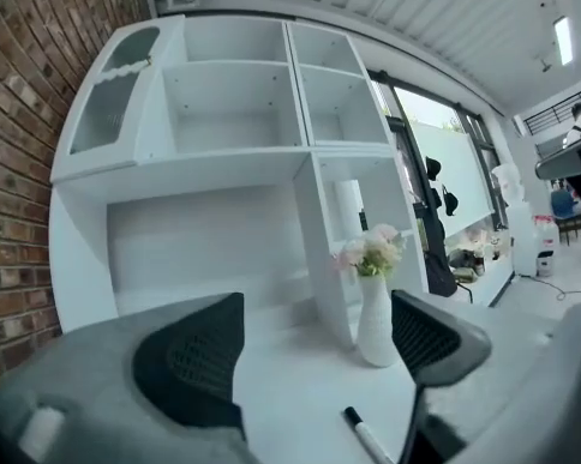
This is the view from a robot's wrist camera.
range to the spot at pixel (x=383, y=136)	47.5 centimeters
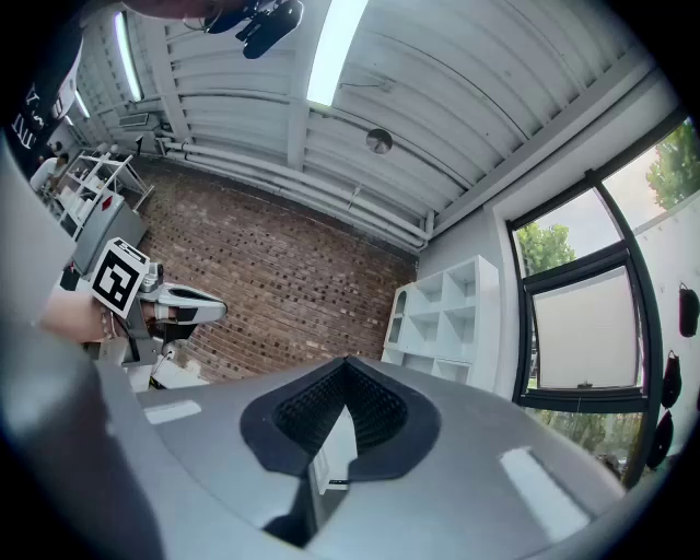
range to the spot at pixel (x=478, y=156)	105.8 centimeters
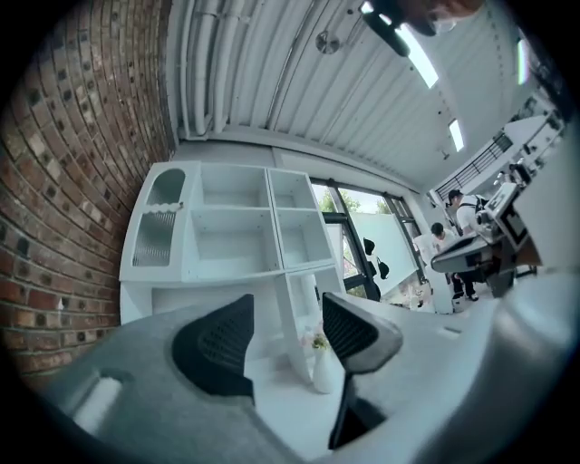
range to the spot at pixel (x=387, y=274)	164.4 centimeters
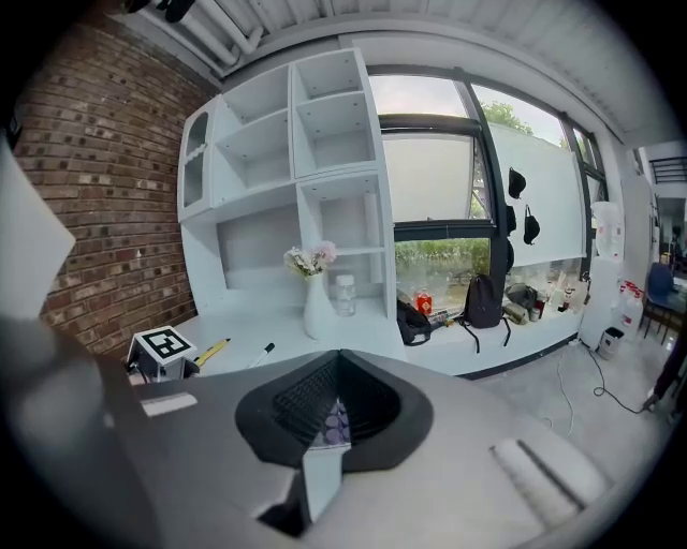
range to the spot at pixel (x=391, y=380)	6.9 centimeters
